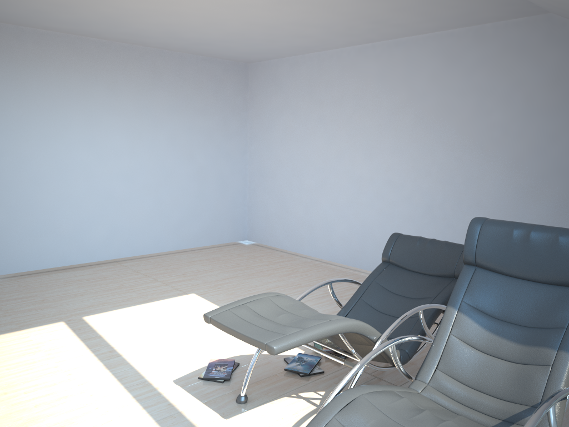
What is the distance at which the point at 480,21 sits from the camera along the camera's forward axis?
4999 mm

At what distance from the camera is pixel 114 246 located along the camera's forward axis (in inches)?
266

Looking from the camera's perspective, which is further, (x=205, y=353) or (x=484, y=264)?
(x=205, y=353)

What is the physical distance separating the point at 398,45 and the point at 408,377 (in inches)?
173

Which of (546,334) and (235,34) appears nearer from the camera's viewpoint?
(546,334)

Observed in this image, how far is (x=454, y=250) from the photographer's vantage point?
3.62 meters

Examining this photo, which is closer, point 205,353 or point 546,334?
point 546,334

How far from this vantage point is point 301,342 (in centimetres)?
245

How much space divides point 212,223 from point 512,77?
15.5 feet

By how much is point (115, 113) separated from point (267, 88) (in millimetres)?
2350

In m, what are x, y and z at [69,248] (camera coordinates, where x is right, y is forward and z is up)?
(-2.78, 6.35, -0.45)

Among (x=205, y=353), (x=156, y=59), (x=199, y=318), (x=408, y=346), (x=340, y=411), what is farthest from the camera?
(x=156, y=59)

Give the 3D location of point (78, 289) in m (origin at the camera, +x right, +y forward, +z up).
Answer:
(-2.29, 5.48, -0.85)

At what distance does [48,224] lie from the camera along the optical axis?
615 centimetres

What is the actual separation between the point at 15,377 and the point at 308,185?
461 centimetres

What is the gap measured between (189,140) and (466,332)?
219 inches

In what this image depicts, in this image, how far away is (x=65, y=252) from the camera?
20.8 ft

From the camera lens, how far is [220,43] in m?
6.41

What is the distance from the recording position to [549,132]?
4725 millimetres

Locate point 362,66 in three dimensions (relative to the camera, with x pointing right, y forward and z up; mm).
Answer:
(991, 6301, 1872)

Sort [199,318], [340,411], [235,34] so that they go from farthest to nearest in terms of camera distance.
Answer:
1. [235,34]
2. [199,318]
3. [340,411]

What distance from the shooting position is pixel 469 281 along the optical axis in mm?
2801

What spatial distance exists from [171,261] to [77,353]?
3.07m
